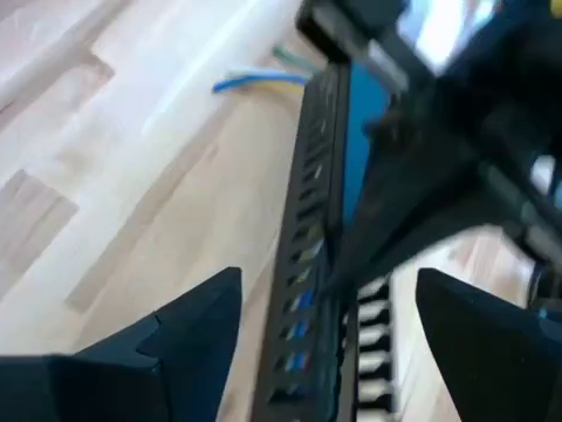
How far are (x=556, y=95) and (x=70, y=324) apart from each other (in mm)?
281

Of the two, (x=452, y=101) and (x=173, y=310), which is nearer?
(x=173, y=310)

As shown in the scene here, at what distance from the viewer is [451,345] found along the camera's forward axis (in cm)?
8.5

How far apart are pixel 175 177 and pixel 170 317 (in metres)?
0.238

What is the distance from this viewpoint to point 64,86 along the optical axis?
0.279 m

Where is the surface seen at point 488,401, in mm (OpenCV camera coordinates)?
(41, 37, 72)

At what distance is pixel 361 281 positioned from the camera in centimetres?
16.0

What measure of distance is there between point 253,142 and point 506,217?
224mm

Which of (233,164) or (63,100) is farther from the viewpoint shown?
(233,164)

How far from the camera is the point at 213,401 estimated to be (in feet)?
0.257

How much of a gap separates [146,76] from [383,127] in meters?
0.219

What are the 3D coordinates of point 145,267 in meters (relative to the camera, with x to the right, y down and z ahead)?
(-0.096, 0.040, 0.270)

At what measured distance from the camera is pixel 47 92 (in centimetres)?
27.2

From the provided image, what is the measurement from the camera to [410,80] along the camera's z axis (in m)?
0.167

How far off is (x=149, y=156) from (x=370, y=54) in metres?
0.192

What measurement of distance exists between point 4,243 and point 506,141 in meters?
0.277

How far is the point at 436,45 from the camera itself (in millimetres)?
480

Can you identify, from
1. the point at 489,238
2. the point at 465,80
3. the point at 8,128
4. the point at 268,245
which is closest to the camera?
the point at 465,80

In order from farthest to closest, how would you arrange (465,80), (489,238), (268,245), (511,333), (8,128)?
(489,238)
(268,245)
(8,128)
(465,80)
(511,333)

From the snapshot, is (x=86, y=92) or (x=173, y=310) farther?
(x=86, y=92)

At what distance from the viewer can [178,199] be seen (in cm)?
29.4

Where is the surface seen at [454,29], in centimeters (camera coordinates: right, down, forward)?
(23.7, -24.6, 51.0)

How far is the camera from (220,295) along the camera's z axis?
0.266 feet
